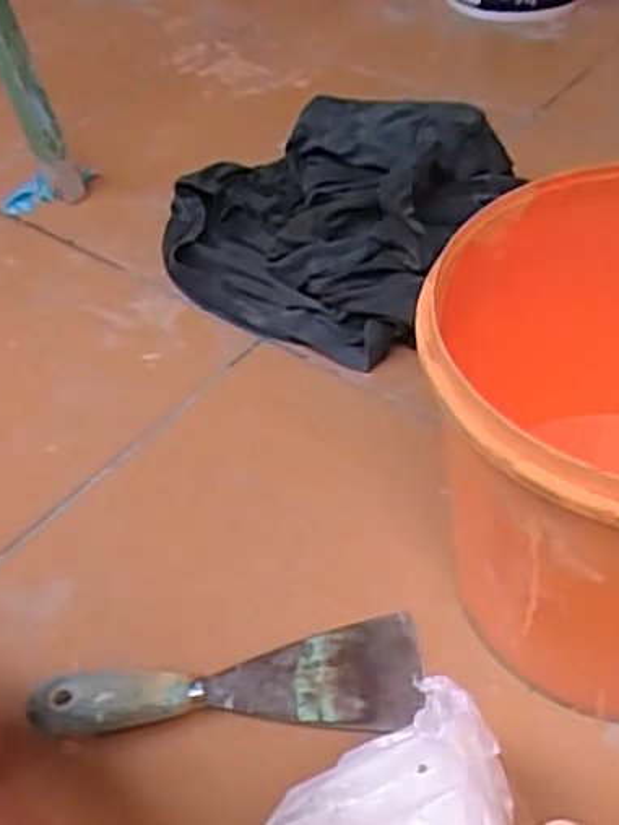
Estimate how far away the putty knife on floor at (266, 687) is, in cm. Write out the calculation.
Endpoints: (38, 729), (422, 659)
Physical span ≈ 20.6 cm
Span in the image = √((422 − 38)² + (729 − 659)²) = 390 px
Focal length ≈ 910 px
Distance = focal length × physical span / span in the image = 910 × 20.6 / 390 = 48.1 cm
